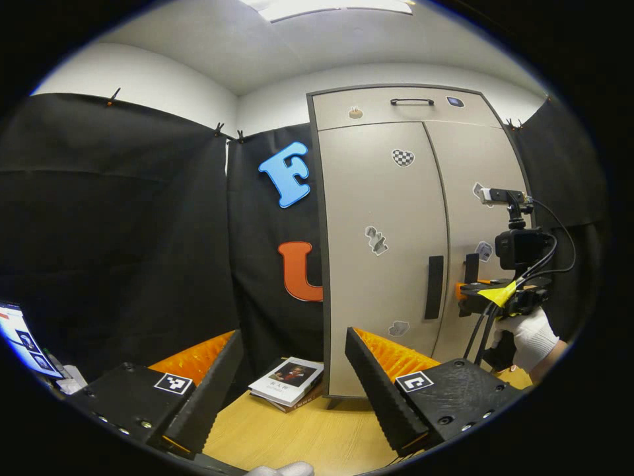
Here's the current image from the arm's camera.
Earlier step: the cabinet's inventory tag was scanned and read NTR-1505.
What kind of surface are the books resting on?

A light wooden surface

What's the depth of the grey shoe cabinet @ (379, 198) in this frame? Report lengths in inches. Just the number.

16.3

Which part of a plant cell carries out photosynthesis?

The chloroplast

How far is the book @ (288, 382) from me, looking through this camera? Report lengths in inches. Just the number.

22.8

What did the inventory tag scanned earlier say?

NTR-1505

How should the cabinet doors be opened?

Grip a door by its dark vertical handle and pull it gently, keeping the path of the door clear.

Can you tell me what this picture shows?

A wide-angle view past two gripper jaws shows a pale cabinet with stickers, a few books on a wooden surface, black curtains with big colourful letters, and a gloved hand near a second device on the right.

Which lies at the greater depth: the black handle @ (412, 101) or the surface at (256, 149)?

surface at (256, 149)

